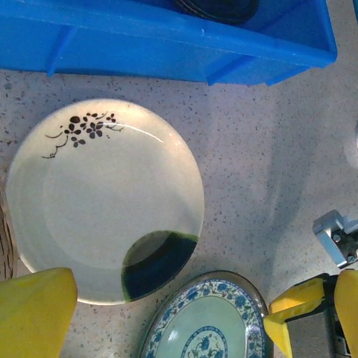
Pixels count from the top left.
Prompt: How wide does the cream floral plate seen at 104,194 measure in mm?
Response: 146 mm

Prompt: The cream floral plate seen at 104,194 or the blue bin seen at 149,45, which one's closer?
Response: the blue bin

